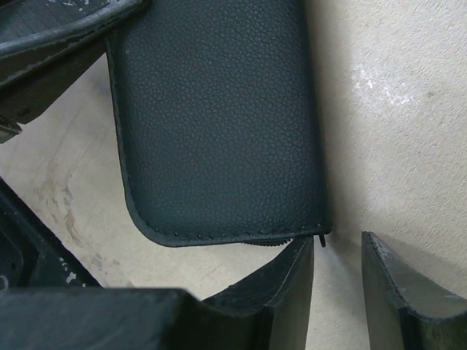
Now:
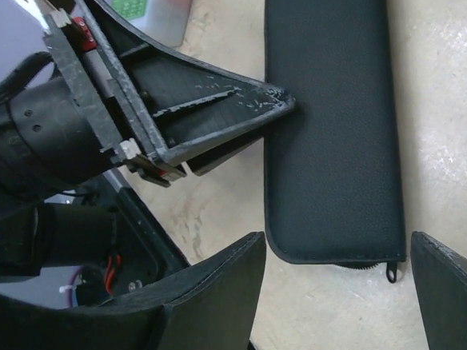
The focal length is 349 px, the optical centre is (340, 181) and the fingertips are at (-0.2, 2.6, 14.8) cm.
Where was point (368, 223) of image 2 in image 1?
[273, 183]
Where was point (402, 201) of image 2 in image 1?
[321, 144]
